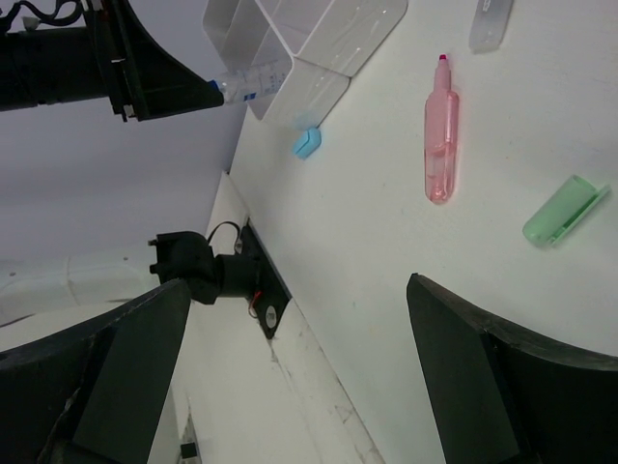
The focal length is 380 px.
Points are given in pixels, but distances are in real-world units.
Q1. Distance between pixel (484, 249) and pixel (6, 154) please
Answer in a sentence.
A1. From pixel (484, 249) to pixel (6, 154) it is 72.5 cm.

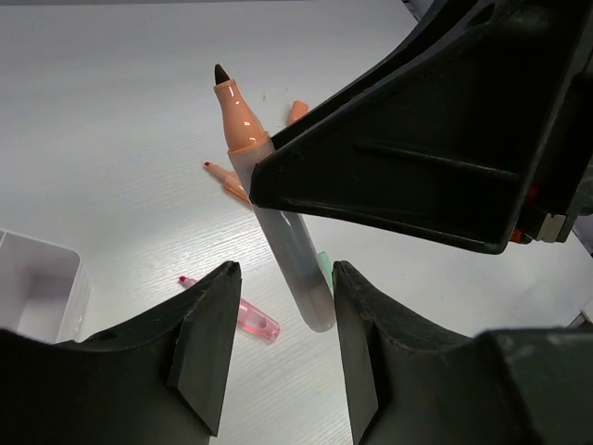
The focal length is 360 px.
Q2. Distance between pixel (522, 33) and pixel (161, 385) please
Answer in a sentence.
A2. From pixel (522, 33) to pixel (161, 385) it is 11.8 cm.

